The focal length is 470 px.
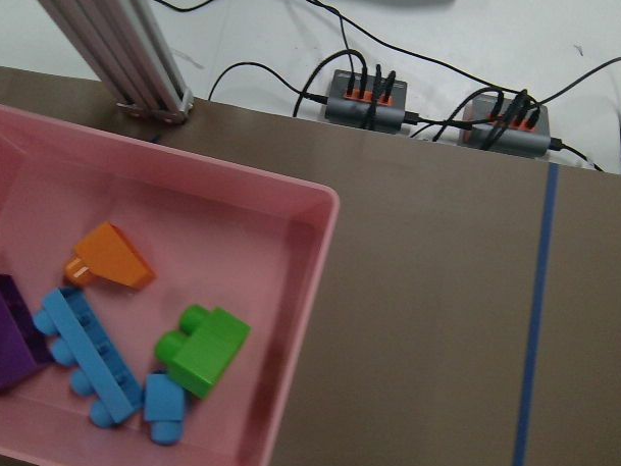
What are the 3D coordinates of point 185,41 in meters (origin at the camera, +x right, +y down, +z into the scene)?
(-0.163, -0.249, 0.608)

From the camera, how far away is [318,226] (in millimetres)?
440

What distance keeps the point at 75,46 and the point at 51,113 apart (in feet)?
0.474

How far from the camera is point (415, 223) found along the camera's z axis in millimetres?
459

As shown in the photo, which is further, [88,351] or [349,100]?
[349,100]

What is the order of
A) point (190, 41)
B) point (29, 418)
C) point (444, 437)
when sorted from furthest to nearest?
point (190, 41)
point (444, 437)
point (29, 418)

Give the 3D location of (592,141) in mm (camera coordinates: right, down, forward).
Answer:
(352, -115, 588)

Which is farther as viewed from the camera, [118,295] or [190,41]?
[190,41]

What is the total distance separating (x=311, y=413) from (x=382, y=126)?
332 millimetres

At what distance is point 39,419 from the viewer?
1.256ft

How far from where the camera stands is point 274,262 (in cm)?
44.7

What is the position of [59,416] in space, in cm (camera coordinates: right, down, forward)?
(-21.3, 15.6, 40.1)

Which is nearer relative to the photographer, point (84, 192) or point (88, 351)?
point (88, 351)

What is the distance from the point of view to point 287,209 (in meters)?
0.432

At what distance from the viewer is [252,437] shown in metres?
0.417

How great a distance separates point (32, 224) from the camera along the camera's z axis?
1.475ft

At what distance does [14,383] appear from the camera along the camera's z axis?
0.424 m

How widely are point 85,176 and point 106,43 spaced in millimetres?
156

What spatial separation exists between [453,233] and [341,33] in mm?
320

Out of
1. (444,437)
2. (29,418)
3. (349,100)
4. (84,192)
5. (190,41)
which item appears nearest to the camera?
(29,418)

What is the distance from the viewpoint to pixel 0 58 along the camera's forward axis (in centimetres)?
59.9

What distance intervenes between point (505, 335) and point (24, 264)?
45.5 cm

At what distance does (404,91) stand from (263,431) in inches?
16.20
